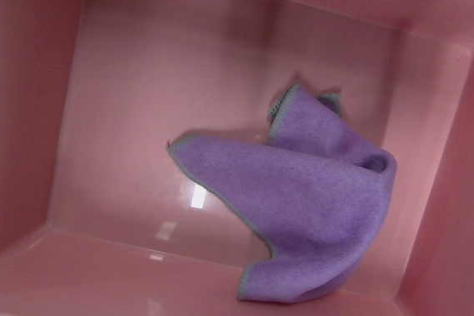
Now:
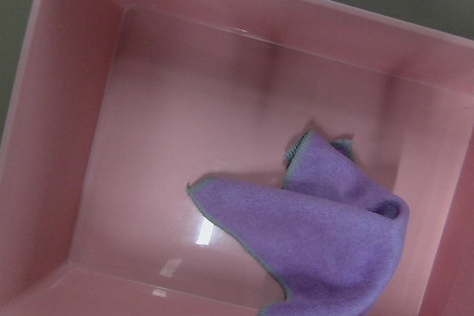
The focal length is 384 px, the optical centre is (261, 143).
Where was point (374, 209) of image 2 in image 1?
[360, 164]
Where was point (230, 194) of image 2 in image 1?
[212, 151]
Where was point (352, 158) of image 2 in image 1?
[339, 113]
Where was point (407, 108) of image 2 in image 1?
[397, 60]
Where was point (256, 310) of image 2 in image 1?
[242, 269]
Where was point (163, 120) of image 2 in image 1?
[140, 74]
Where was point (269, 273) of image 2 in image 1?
[255, 232]
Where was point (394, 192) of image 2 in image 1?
[382, 147]
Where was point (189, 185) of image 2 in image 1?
[169, 143]
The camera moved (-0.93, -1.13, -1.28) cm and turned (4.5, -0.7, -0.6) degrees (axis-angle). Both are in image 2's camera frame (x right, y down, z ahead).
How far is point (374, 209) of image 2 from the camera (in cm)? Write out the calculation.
Same point in image 1: (360, 164)
Lens distortion: small
Corrected for the turn = (360, 164) rotated by (-4.5, 0.7, 0.6) degrees = (365, 196)
Disparity in y = 196 − 209 = -13 px
Pixels from centre = 196 − 143 = 53 px
Depth = (focal length × move down − pixels from centre × move ahead) ÷ disparity = (384 × (-1.13) − 53 × (-1.28)) ÷ (-13) = (-433.92 − (-67.84)) ÷ (-13) = -366.08 ÷ (-13) = 28.2 cm
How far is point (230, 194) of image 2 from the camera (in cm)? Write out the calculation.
Same point in image 1: (212, 151)
Lens distortion: small
Corrected for the turn = (212, 151) rotated by (-4.5, 0.7, 0.6) degrees = (216, 181)
Disparity in x = 216 − 230 = -14 px
Pixels from centre = 216 − 261 = -45 px
Depth = (focal length × move right − pixels from centre × move ahead) ÷ disparity = (384 × (-0.93) − (-45) × (-1.28)) ÷ (-14) = (-357.12 − 57.6) ÷ (-14) = -414.72 ÷ (-14) = 29.6 cm
